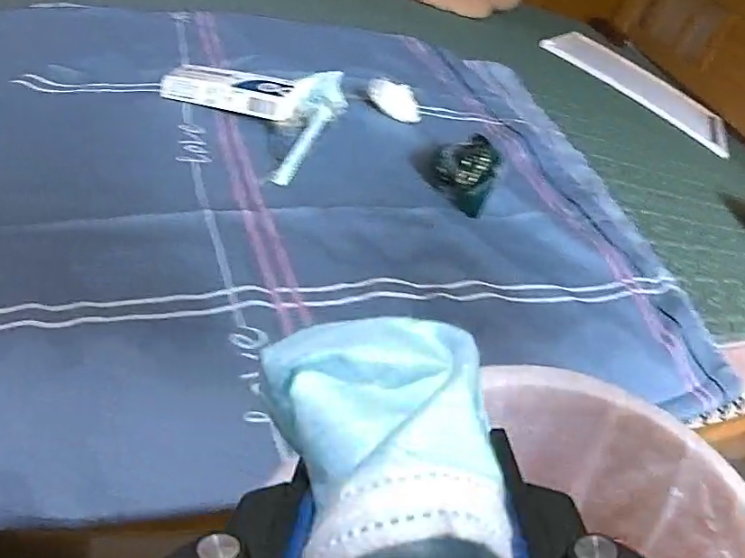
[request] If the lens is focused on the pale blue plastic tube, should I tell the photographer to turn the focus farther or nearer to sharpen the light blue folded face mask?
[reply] Nearer.
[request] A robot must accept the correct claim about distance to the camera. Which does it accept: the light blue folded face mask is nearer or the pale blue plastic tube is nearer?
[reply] The light blue folded face mask is nearer.
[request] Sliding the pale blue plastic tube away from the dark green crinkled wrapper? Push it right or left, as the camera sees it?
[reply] Left.
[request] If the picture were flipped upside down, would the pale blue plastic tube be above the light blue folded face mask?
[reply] No.
